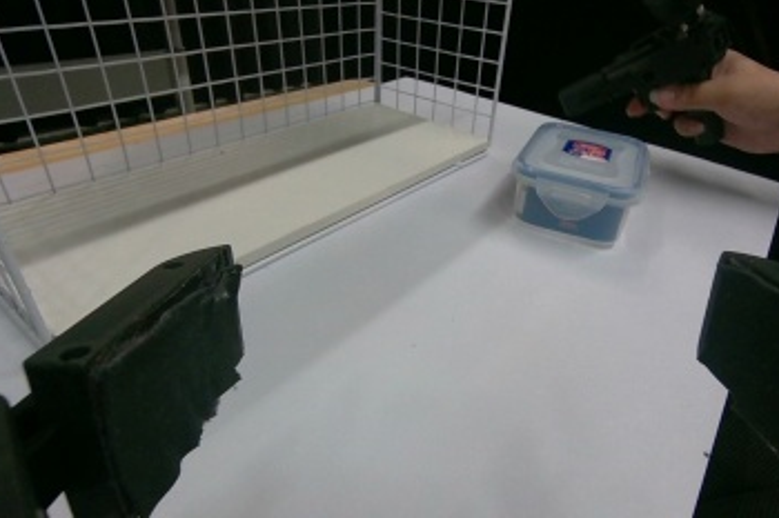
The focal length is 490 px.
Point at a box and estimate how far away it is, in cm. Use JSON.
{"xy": [577, 183], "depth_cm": 34.1}
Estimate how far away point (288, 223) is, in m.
0.328
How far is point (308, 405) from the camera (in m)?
0.223
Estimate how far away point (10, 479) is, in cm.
4.5
